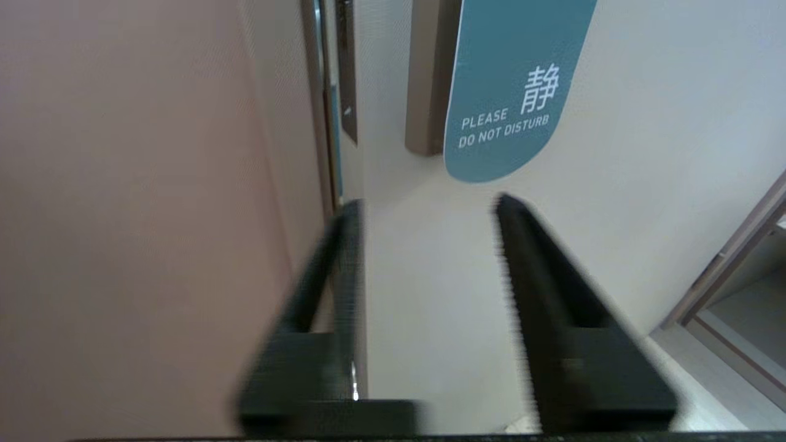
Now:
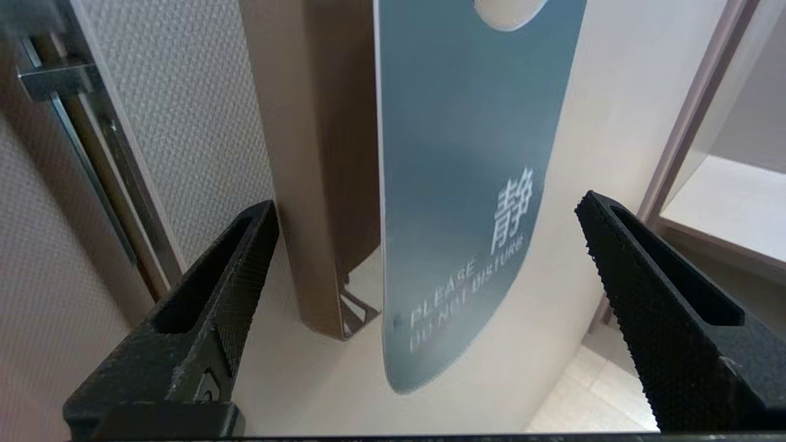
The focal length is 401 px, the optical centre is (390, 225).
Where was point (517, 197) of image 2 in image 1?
[544, 82]
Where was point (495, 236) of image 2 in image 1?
[525, 101]
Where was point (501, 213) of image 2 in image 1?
[531, 86]
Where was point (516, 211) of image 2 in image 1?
[543, 91]
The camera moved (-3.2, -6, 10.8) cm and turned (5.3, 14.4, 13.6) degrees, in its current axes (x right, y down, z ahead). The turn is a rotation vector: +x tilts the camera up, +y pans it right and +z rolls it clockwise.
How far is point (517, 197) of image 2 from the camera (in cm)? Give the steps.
Match in image 1: (544, 82)
Lens distortion: small
Corrected for the turn = (544, 82) rotated by (-5.3, -14.4, -13.6) degrees = (405, 110)
Shift in x = 405 - 517 = -112 px
Pixels from centre = 405 - 390 = 15 px
Depth = (focal length * move right - pixels from centre * move ahead) / shift = (401 * (-3.2) - 15 * 10.8) / (-112) = (-1283.2 - 162) / (-112) = -1445.2 / (-112) = 12.9 cm
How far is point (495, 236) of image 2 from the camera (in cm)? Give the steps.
Match in image 1: (525, 101)
Lens distortion: small
Corrected for the turn = (525, 101) rotated by (-5.3, -14.4, -13.6) degrees = (392, 130)
Shift in y = 130 - 236 = -106 px
Pixels from centre = 130 - 225 = -95 px
Depth = (focal length * move down - pixels from centre * move ahead) / shift = (401 * (-6) - (-95) * 10.8) / (-106) = (-2406 - (-1026)) / (-106) = -1380 / (-106) = 13.0 cm
